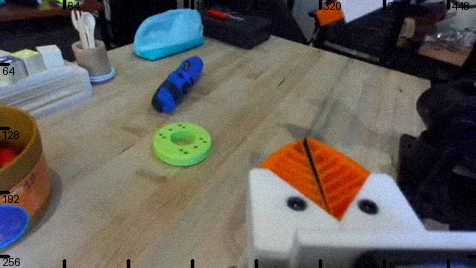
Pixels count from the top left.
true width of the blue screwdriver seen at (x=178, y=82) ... 2.0 inches
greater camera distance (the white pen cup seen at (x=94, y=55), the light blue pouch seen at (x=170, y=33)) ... The light blue pouch
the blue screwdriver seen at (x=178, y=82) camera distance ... 20.7 inches
